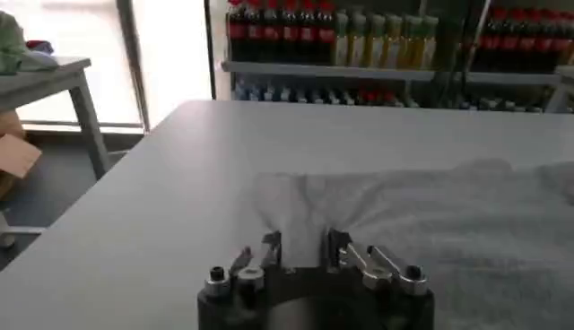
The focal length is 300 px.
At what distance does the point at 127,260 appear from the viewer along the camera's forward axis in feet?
0.683

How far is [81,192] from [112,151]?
0.505 metres

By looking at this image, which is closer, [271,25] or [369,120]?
[369,120]

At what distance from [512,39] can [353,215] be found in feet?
4.564

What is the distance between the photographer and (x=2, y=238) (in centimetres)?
119.1

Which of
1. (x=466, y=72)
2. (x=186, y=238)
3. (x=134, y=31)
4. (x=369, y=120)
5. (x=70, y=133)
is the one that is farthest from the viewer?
(x=70, y=133)

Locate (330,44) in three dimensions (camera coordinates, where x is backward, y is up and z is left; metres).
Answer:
(-1.210, 0.510, -0.174)

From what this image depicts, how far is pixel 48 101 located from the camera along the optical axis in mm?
2061

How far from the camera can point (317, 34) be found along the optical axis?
1.184 metres

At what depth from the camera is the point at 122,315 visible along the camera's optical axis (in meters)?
0.172

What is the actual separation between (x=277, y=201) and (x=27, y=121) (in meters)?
2.669

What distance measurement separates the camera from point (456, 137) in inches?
17.32

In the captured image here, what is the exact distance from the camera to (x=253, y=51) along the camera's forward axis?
122.3 cm

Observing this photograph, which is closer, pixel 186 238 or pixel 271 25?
pixel 186 238

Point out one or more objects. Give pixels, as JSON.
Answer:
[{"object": "shirt", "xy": [467, 224]}]

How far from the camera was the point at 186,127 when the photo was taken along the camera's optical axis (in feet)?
1.390

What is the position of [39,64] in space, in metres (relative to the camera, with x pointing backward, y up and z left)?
(-0.705, 0.251, 0.596)

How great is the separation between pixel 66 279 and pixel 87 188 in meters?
1.856
